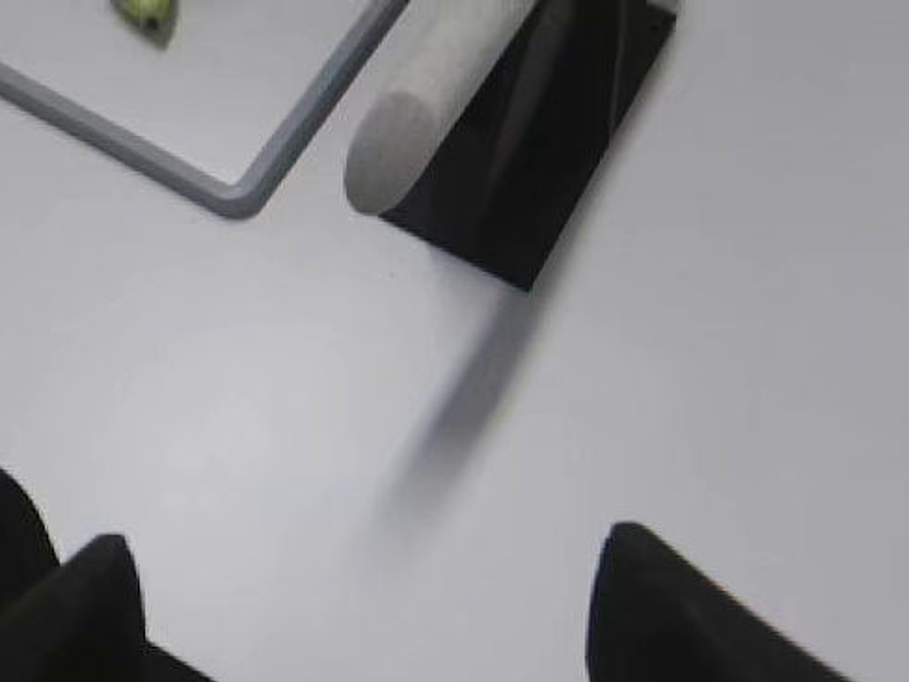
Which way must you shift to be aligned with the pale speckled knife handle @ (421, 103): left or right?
right
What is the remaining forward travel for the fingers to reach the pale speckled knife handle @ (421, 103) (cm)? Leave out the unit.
11.9
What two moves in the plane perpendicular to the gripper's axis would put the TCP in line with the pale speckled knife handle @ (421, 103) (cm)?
right 1.4, up 5.1
